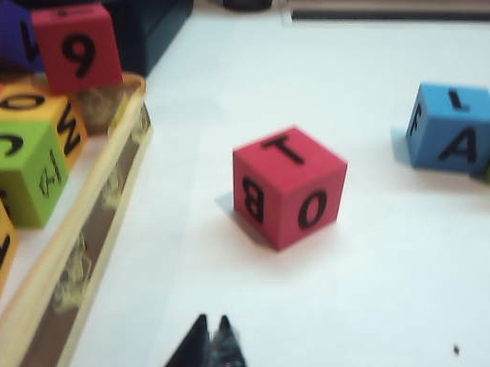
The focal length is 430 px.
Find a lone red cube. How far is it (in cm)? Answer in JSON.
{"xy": [288, 188], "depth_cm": 23.8}
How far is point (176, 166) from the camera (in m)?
0.334
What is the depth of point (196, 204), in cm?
30.0
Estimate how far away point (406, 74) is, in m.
0.469
